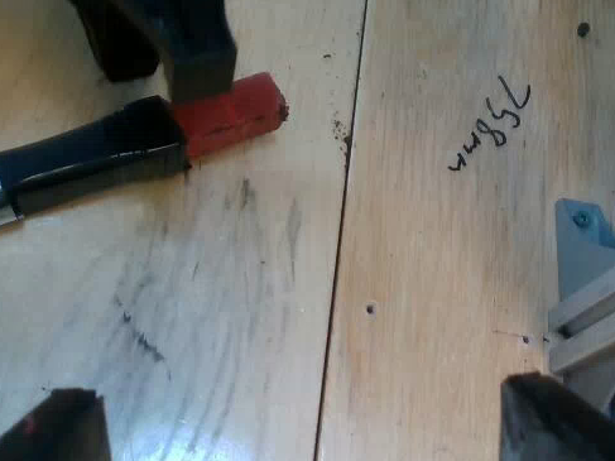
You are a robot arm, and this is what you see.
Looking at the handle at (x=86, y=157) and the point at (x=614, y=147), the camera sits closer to the handle at (x=86, y=157).
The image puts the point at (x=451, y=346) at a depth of 12.7 in.
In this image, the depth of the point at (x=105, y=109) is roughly 13.3 in.
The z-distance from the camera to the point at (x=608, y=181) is 15.0 in.
